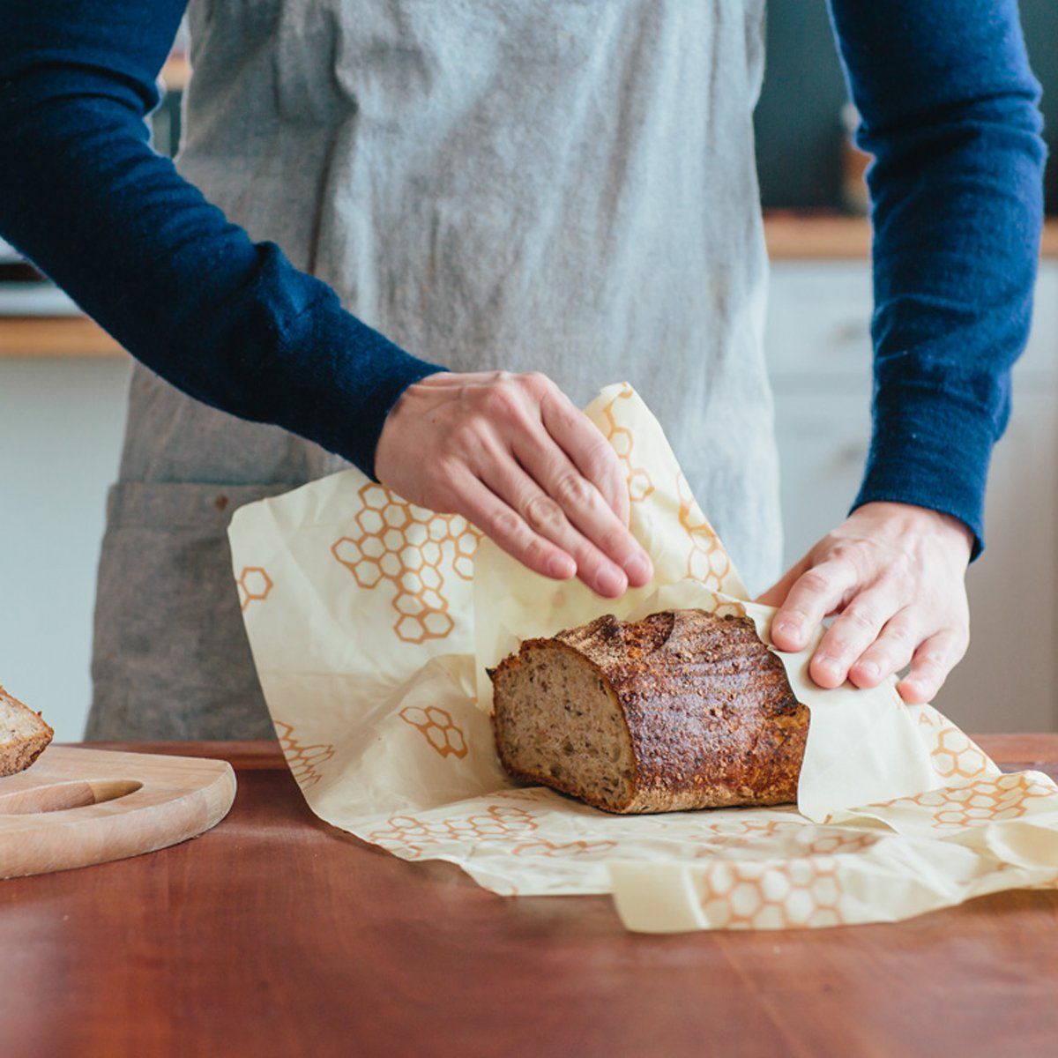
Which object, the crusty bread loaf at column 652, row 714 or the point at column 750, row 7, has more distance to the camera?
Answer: Given the crusty bread loaf at column 652, row 714 and the point at column 750, row 7, the farther one from the lens is the point at column 750, row 7.
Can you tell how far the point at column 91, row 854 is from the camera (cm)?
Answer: In this image, the depth of the point at column 91, row 854 is roughly 108.8 cm.
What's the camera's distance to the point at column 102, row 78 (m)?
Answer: Seen from the camera, the point at column 102, row 78 lies at a depth of 1.292 m.
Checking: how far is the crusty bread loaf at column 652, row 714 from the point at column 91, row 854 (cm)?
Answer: distance from the crusty bread loaf at column 652, row 714 to the point at column 91, row 854 is roughly 32.0 cm
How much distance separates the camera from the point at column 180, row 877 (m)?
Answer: The point at column 180, row 877 is at a depth of 1.071 m.
